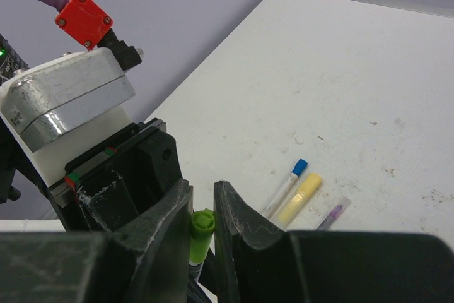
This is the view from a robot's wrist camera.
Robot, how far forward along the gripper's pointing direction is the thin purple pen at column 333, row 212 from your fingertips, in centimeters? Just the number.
12.3

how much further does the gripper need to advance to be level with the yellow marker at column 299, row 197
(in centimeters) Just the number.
15.3

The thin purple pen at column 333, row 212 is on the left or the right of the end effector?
right

